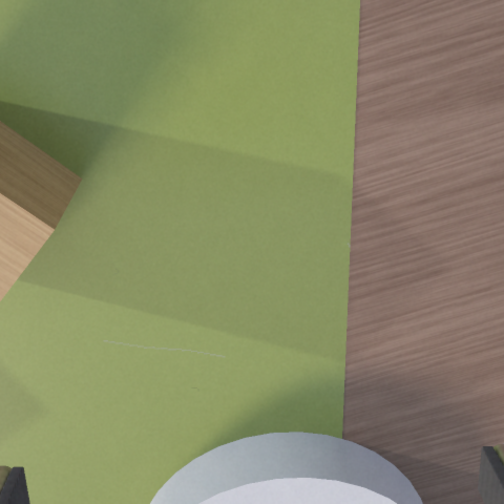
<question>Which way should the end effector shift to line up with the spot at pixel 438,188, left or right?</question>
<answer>Right</answer>
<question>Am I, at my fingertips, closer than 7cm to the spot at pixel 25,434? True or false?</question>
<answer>False</answer>
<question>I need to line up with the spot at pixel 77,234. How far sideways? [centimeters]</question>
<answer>Left by 5.2cm</answer>
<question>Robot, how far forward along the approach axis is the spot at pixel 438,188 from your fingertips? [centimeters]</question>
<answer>11.1cm</answer>
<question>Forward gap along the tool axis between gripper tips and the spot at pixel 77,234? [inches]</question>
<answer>4.3in</answer>
